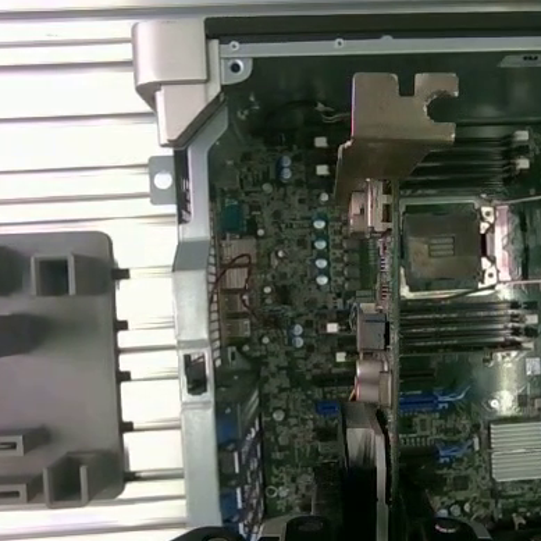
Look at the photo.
Question: What's your best estimate of how long the metal bracket at 175,61 is? No need to be exact.
Answer: Somewhere around 0.06 m.

Question: Not the length, the width: how wide is the metal bracket at 175,61? No need to be exact.
Answer: 0.04 m

Question: What's the length of the vector from the metal bracket at 175,61 to the motherboard at 506,331? No need to be exact.
Answer: About 0.29 m apart.

Question: The metal bracket at 175,61 is how far from the camera? No need to be exact.
Answer: 0.26 m, roughly.

Question: What's the depth to the motherboard at 506,331? No need to be exact.
Answer: 0.42 m from the camera.

